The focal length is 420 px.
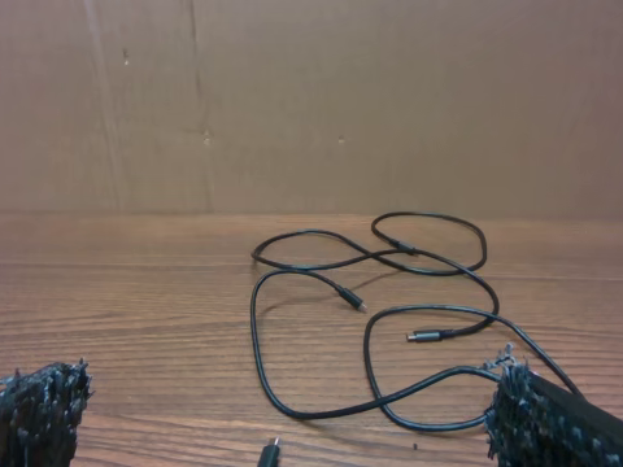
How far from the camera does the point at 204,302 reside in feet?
1.425

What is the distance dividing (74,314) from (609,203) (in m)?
0.701

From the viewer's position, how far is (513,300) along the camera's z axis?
17.20 inches

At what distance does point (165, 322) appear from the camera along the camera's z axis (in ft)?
1.329

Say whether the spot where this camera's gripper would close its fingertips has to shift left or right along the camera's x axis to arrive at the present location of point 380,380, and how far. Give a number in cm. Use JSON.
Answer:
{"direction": "right", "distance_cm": 6.0}

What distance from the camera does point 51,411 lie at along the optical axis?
0.264 ft

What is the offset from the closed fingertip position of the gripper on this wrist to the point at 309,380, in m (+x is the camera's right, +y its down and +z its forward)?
(0.002, 0.084, 0.244)

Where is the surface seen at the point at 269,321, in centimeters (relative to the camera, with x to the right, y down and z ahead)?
(-4.1, 8.5, 40.8)

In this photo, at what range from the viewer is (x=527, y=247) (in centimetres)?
54.1

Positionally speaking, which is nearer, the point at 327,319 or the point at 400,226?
the point at 327,319

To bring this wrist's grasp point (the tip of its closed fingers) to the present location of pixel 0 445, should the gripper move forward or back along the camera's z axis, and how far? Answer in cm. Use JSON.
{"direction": "back", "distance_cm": 2.8}

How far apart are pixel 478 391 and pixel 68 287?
426 mm

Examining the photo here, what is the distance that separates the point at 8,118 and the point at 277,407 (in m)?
0.588

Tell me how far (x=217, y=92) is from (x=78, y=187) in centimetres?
27.0

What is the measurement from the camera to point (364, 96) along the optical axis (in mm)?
564

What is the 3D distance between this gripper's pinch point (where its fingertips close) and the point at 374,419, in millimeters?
239

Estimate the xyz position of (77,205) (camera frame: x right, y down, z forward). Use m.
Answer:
(-0.371, -0.044, 0.649)

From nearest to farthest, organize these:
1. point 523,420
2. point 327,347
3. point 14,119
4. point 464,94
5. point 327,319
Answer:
point 523,420
point 327,347
point 327,319
point 464,94
point 14,119

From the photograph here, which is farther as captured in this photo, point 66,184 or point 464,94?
point 66,184

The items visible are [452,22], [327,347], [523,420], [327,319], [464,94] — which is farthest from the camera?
[464,94]

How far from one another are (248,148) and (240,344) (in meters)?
0.316

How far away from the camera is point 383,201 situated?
2.050 ft

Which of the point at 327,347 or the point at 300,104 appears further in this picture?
the point at 300,104

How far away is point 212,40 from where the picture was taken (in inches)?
21.38

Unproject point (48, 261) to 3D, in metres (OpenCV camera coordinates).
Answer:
(-0.328, 0.035, 0.510)

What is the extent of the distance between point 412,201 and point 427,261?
0.140 metres

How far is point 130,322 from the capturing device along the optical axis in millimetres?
405
